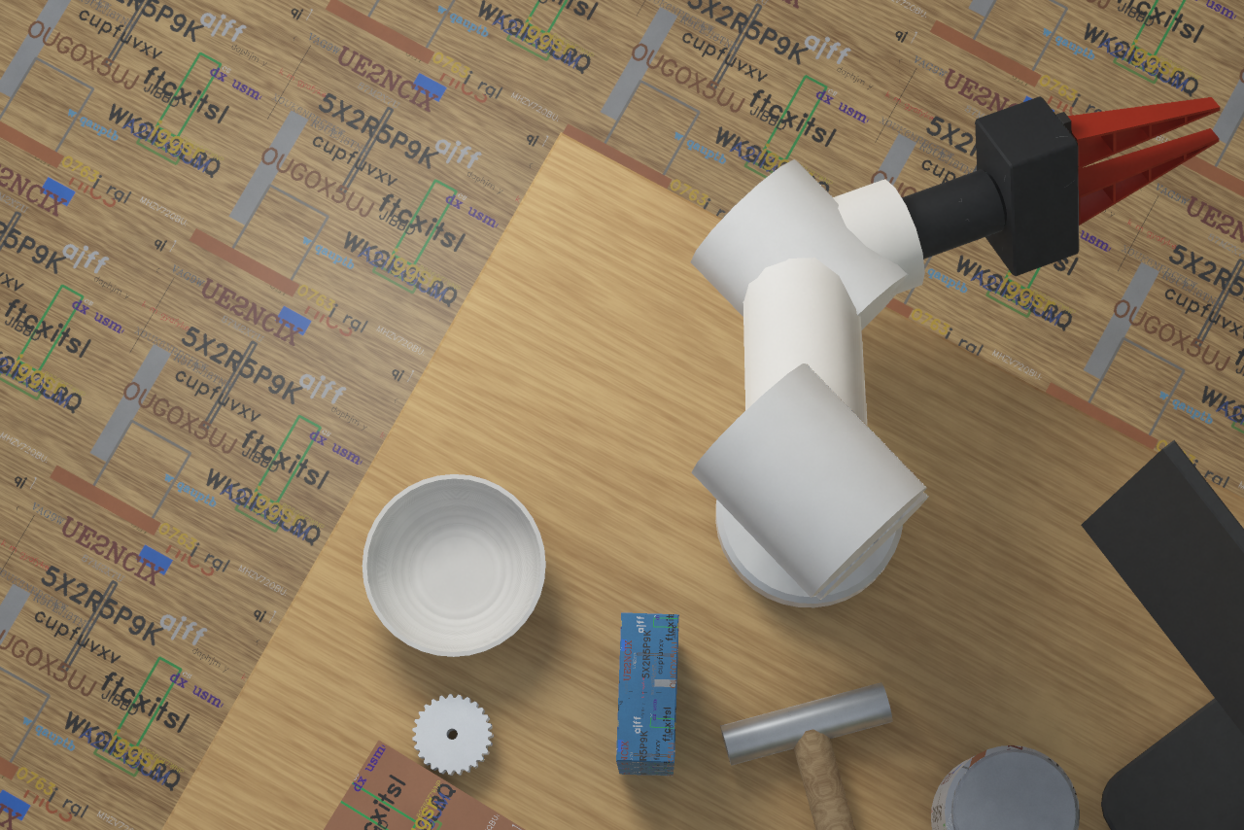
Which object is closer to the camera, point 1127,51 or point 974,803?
point 974,803

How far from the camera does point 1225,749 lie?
2.008m

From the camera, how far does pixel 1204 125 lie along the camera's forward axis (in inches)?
108.46

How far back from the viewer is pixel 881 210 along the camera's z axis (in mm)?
1916

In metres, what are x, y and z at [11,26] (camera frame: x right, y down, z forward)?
(-0.556, -0.354, 2.782)

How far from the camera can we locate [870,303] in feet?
6.196

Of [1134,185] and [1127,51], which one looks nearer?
[1134,185]

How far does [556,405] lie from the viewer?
2060 mm

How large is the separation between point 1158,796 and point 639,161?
95.3 centimetres

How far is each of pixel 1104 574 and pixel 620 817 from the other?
36.0cm

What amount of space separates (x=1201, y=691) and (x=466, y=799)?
0.491 metres

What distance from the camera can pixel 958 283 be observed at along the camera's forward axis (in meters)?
2.734

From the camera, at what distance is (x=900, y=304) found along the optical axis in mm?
2731

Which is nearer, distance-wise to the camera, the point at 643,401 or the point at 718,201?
the point at 643,401

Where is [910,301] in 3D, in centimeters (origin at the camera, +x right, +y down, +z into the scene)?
(25.8, -10.1, 273.1)

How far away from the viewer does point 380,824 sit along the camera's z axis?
6.530ft

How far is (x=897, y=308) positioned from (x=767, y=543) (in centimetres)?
97.1

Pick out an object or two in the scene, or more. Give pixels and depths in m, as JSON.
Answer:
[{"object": "gear", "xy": [440, 728], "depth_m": 2.006}, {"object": "bowl", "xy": [454, 565], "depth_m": 2.039}]
